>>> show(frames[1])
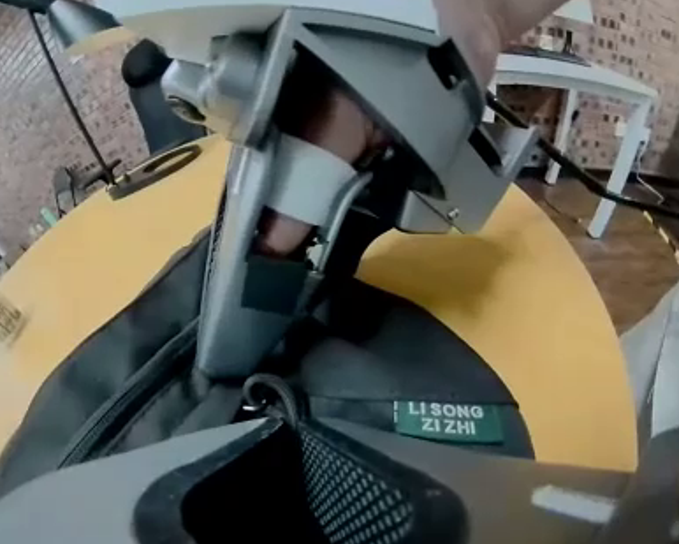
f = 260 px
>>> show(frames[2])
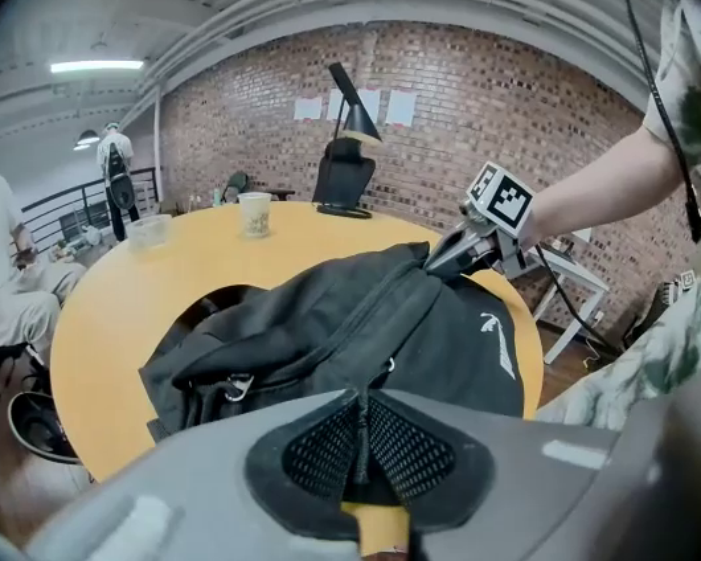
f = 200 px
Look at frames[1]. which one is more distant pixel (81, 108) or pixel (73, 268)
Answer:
Pixel (81, 108).
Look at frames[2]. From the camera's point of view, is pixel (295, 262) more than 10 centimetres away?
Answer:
Yes.
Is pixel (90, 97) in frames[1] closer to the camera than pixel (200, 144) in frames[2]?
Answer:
Yes.
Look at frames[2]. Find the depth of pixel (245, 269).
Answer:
30.7 centimetres.
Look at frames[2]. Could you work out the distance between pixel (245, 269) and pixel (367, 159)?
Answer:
131.5 centimetres.
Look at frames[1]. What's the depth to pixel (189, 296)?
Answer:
12.4 centimetres.
